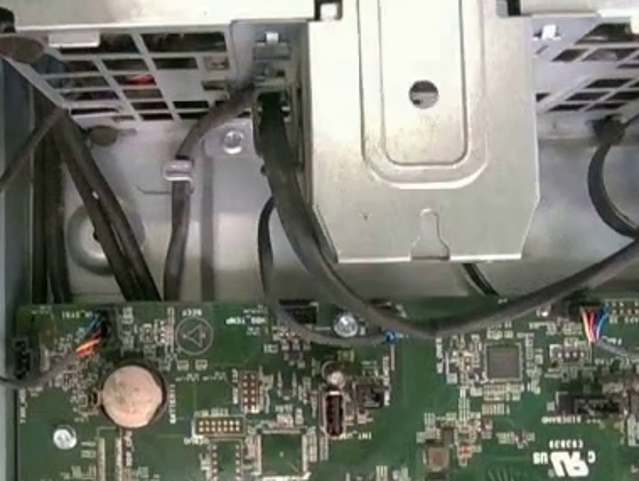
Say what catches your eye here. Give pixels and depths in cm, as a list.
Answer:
- grey metal drive cage (420, 66): 14.7 cm

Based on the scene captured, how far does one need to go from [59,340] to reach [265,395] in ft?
0.23

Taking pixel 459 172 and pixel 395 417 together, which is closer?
pixel 459 172

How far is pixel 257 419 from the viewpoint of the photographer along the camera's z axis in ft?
0.72

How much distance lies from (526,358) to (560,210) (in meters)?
0.06

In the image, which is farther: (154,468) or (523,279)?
(523,279)

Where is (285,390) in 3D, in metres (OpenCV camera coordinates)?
(-0.011, 0.050, 0.220)

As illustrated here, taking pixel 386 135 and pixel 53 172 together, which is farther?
pixel 53 172

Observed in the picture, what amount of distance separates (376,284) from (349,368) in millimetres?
31

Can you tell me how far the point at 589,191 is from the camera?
22.5cm

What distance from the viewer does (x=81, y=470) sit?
21.3 cm

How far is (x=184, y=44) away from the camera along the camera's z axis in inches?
6.28

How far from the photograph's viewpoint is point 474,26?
0.15 metres

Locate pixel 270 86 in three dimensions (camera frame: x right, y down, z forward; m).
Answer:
(-0.012, -0.038, 0.166)

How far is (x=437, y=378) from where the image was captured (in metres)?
0.23

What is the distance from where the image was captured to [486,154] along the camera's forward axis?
0.482ft

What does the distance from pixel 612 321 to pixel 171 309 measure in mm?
147

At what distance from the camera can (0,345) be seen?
0.673 feet
